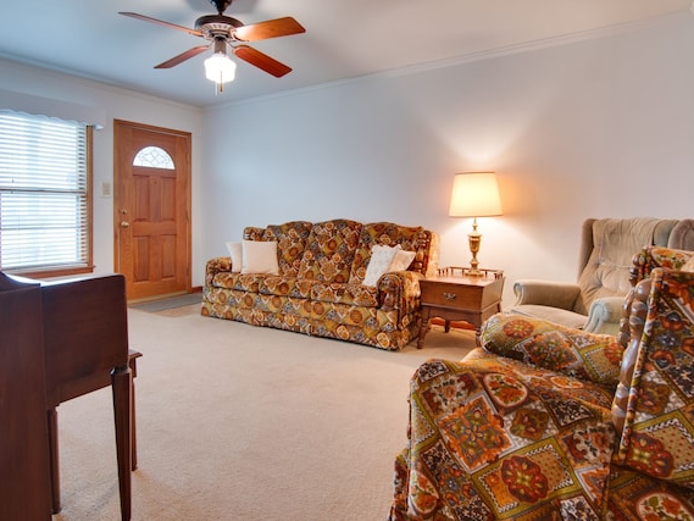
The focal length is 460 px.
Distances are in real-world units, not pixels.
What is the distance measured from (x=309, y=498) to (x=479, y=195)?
2.78 meters

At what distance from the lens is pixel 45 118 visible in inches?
176

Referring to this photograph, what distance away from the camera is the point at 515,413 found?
1.06 meters

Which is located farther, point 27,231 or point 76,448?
point 27,231

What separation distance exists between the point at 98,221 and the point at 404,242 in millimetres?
3392

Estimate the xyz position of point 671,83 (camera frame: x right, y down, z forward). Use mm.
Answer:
(2329, -1272, 3322)

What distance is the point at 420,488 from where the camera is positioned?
115cm

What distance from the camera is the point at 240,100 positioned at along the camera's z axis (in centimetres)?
562

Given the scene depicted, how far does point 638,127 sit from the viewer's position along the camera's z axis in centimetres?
345

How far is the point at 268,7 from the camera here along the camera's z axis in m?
3.09

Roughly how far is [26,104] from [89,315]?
4.10 metres

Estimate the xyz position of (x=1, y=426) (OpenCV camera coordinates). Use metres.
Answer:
(-0.80, 0.39, 1.04)

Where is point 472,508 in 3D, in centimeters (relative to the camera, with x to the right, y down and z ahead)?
(31, 60, 112)

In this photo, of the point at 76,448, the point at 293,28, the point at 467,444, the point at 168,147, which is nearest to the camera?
the point at 467,444

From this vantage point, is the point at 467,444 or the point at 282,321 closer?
the point at 467,444

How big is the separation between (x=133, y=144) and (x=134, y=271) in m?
1.50

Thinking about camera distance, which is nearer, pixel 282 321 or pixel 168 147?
pixel 282 321

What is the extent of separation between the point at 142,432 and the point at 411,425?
157cm

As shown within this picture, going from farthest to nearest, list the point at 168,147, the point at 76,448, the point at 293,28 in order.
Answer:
the point at 168,147
the point at 293,28
the point at 76,448

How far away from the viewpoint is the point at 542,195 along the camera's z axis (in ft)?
12.6

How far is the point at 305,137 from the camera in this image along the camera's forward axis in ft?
16.8

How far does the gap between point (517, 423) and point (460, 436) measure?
0.45ft

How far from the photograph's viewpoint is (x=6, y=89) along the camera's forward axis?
413 centimetres
